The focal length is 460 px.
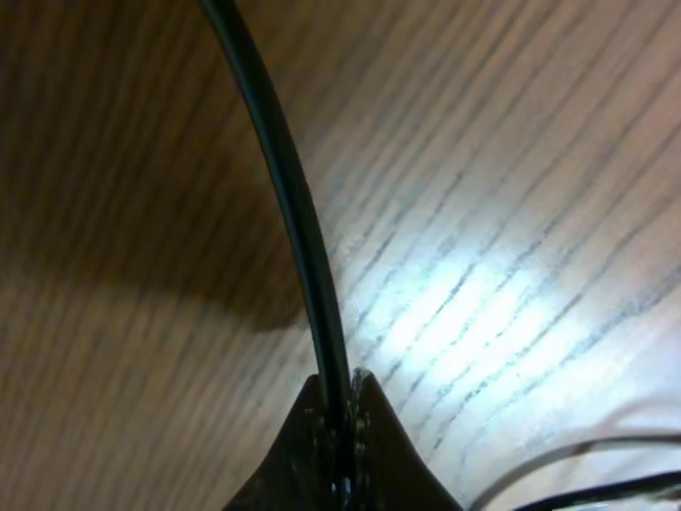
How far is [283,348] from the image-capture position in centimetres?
10.9

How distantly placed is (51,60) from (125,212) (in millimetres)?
29

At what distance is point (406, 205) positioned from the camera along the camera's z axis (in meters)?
0.096

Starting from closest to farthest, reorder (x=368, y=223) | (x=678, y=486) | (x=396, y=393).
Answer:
(x=368, y=223) → (x=396, y=393) → (x=678, y=486)

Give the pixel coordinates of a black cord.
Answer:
[287,200]

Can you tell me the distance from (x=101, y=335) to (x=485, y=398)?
9.6cm

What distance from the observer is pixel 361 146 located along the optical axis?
0.090 metres

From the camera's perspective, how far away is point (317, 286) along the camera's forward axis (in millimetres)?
85

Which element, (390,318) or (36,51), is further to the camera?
(390,318)

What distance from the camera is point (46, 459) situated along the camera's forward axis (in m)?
0.118

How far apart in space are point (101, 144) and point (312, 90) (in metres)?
0.040

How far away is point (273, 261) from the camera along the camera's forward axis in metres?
0.098

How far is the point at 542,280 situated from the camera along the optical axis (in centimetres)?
10.7

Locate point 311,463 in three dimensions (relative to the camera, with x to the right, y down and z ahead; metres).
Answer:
(-0.004, 0.028, 0.062)

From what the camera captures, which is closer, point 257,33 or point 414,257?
point 257,33

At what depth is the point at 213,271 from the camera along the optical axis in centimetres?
9.8

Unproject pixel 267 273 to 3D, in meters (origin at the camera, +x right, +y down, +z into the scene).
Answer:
(-0.016, 0.004, 0.099)

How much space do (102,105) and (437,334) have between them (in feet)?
0.279
